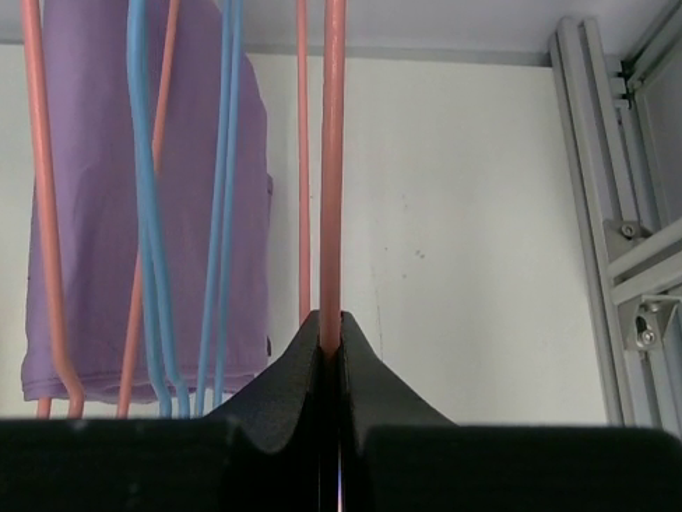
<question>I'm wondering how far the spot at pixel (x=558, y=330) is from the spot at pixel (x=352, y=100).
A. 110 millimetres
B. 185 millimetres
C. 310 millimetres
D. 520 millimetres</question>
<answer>C.</answer>
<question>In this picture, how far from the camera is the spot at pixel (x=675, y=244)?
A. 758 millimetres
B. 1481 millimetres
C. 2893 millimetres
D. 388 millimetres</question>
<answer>D.</answer>
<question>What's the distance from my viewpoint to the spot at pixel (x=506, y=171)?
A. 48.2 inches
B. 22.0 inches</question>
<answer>B.</answer>
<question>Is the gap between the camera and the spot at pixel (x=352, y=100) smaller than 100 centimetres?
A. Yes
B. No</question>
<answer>A.</answer>
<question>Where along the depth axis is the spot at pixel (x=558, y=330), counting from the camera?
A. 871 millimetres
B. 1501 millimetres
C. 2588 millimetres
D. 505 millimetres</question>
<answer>D.</answer>
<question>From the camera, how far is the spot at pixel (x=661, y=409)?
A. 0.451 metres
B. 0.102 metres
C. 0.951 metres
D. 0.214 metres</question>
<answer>A.</answer>
